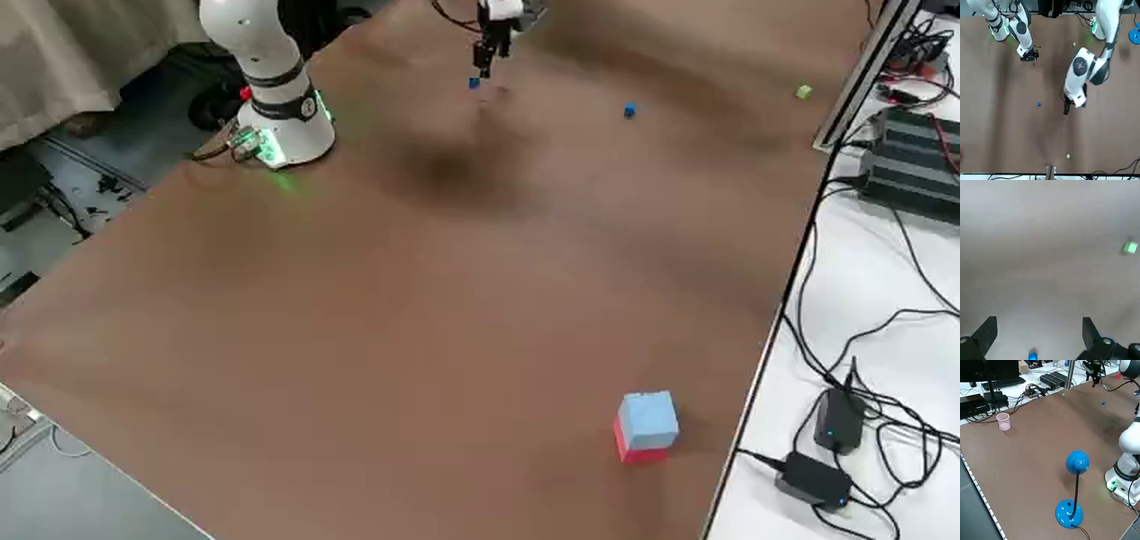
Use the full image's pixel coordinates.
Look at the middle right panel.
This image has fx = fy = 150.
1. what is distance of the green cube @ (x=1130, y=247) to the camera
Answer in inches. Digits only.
14.9
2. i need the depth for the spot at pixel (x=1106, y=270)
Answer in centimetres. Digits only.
39.4
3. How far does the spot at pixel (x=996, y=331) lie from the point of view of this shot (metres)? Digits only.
0.136
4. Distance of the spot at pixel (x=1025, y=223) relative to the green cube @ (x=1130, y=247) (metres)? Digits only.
0.277
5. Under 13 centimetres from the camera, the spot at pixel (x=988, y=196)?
No
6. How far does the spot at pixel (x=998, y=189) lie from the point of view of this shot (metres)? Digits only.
0.326
